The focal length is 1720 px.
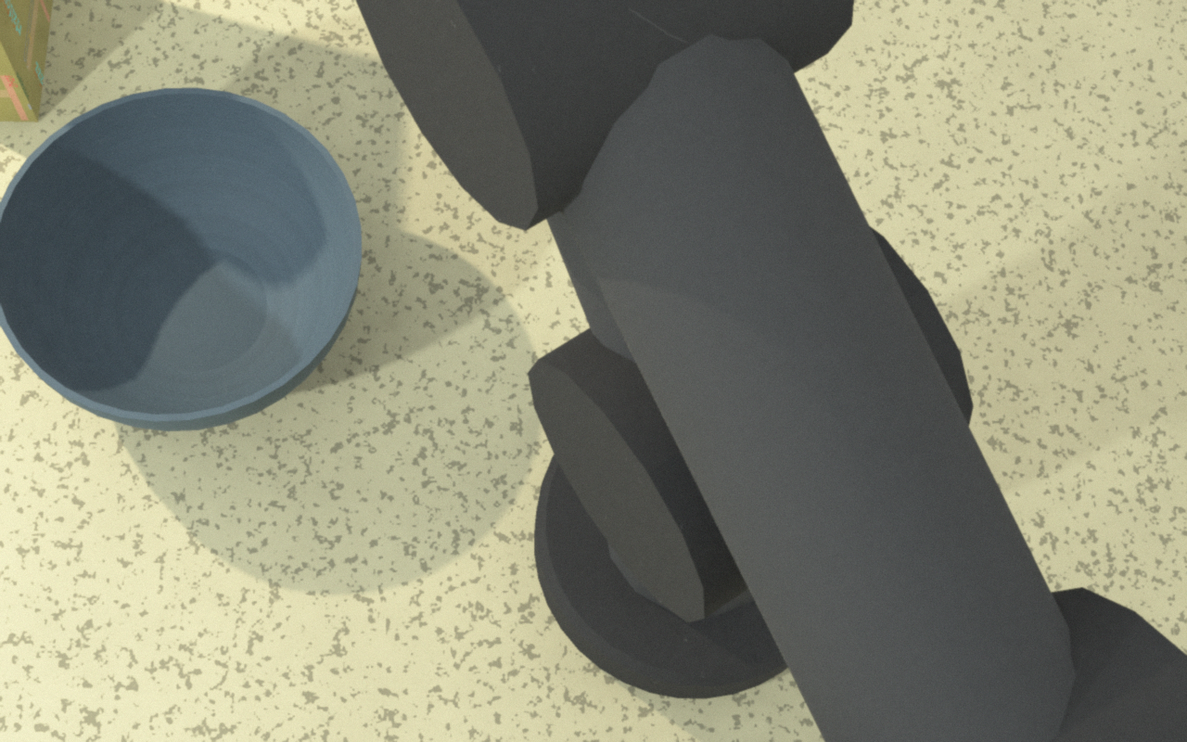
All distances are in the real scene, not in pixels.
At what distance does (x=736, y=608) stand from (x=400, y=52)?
302 millimetres

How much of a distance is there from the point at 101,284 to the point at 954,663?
1.513ft

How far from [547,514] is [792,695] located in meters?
0.132

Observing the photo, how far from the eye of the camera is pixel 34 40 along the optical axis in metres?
0.813

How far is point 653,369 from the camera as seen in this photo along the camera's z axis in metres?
0.503

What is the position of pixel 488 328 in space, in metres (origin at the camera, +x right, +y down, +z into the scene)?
(-0.049, -0.020, 0.798)

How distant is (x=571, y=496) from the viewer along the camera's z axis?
733 millimetres

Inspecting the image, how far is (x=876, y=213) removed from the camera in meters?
0.833

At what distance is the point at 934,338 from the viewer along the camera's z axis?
22.29 inches

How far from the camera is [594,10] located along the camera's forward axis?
462mm

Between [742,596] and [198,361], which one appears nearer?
[742,596]

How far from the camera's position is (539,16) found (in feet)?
1.501

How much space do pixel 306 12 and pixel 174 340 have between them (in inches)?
7.31

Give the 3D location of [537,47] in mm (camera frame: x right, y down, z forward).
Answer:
(-15, -86, 457)

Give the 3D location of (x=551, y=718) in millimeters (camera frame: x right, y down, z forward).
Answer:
(-18, 148, 733)

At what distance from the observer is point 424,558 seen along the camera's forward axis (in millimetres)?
755

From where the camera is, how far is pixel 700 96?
18.82 inches

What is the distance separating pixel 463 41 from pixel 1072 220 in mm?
461

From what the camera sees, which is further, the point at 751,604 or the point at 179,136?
the point at 179,136

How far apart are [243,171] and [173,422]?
0.142m
